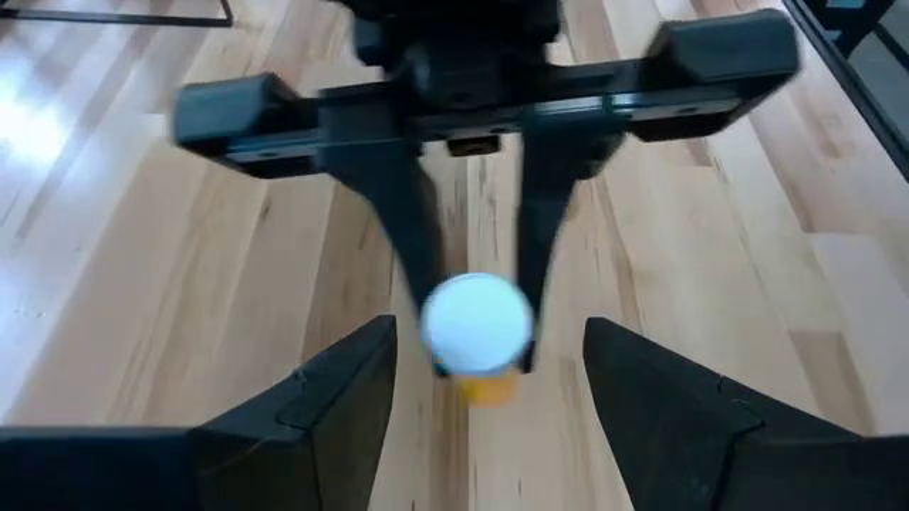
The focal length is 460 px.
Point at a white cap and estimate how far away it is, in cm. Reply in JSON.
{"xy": [477, 317], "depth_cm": 10.7}
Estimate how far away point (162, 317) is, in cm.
24.8
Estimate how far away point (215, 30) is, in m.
0.39
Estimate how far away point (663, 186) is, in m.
0.31
